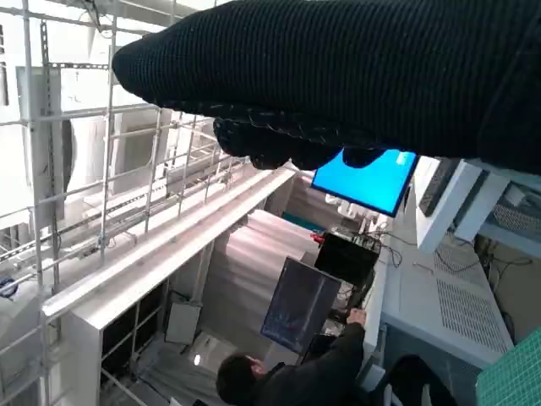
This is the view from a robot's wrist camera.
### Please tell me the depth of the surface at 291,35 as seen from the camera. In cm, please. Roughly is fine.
6

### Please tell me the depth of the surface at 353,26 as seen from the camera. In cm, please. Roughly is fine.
6

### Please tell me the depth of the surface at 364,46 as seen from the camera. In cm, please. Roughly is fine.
6

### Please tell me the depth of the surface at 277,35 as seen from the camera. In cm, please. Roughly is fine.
6

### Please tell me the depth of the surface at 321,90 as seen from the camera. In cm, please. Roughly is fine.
6

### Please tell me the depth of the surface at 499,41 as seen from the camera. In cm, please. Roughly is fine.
5

